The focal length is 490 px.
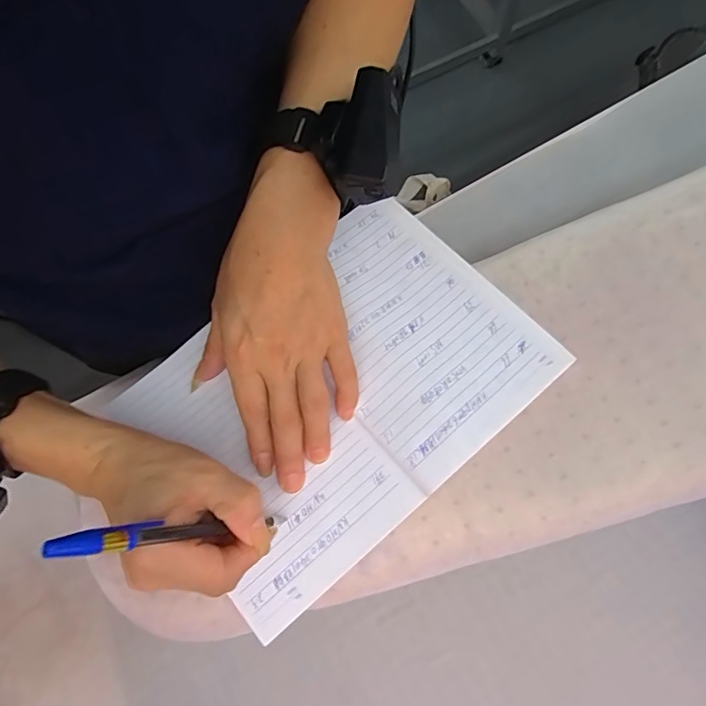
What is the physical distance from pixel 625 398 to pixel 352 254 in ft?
0.748

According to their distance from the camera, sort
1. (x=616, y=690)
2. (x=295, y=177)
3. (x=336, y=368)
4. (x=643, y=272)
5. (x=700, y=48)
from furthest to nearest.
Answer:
(x=700, y=48) → (x=616, y=690) → (x=643, y=272) → (x=336, y=368) → (x=295, y=177)

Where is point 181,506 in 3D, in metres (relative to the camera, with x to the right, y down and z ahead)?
(-0.099, 0.088, 0.283)

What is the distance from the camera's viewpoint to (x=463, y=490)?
34.0 cm

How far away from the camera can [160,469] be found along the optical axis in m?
0.291

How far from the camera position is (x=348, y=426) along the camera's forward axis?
13.83 inches

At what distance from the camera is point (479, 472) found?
342 millimetres

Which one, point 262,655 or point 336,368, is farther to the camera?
point 262,655

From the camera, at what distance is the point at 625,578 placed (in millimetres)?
492

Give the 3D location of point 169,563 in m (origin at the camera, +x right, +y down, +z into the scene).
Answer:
(-0.099, 0.114, 0.266)

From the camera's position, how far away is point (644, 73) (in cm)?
134.5

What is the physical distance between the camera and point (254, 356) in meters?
0.316

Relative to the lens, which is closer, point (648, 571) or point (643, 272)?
point (643, 272)

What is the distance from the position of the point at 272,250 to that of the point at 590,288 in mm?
240

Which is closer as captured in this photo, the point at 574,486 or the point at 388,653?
the point at 574,486

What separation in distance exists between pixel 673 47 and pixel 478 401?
1395 millimetres

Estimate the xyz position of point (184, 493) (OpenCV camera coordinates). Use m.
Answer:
(-0.098, 0.082, 0.286)

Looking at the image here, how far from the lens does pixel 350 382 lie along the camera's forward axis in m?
0.332

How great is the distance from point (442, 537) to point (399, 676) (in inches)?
9.07

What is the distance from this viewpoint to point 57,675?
47.6cm

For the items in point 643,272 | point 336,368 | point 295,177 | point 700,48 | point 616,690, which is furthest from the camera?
point 700,48

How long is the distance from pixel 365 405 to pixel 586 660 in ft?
1.200

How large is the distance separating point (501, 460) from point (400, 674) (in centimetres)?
27.3
